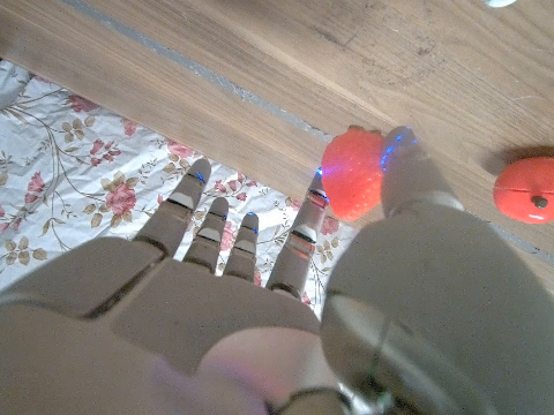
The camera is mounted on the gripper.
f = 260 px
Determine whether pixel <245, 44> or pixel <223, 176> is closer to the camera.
Pixel <245, 44>
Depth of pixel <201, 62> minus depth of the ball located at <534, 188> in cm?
5.2 centimetres
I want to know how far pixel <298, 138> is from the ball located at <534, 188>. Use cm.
25.1 centimetres
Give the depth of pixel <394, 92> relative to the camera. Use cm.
25.2 centimetres
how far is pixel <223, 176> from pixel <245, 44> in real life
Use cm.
33.0 centimetres
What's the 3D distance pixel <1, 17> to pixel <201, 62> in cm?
31.2 centimetres
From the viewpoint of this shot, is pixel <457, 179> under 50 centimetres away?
Yes
